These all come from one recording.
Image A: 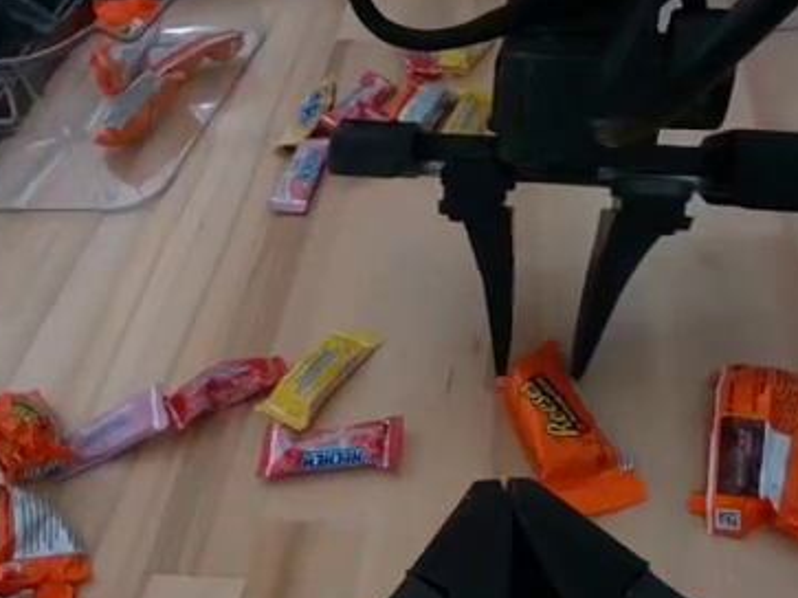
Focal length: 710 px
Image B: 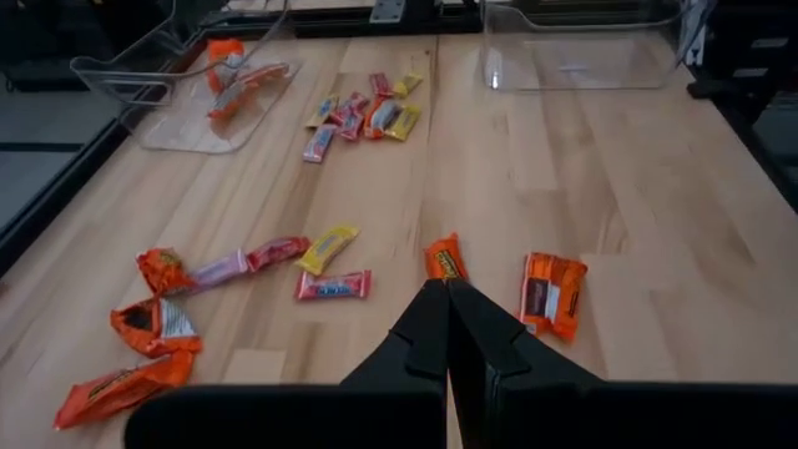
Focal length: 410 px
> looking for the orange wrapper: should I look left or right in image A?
right
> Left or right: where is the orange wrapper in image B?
right
